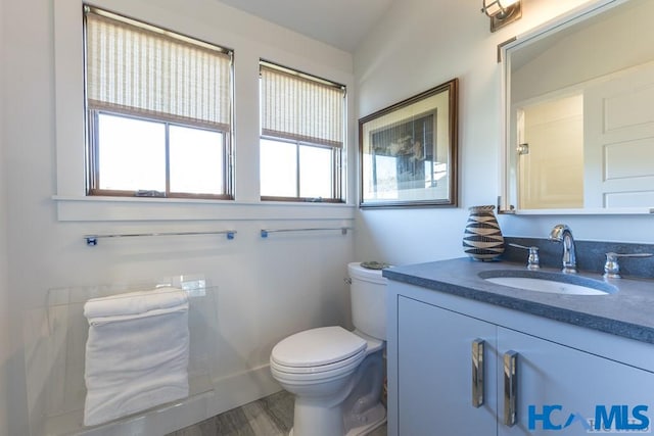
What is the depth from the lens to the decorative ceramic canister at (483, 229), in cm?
129.8
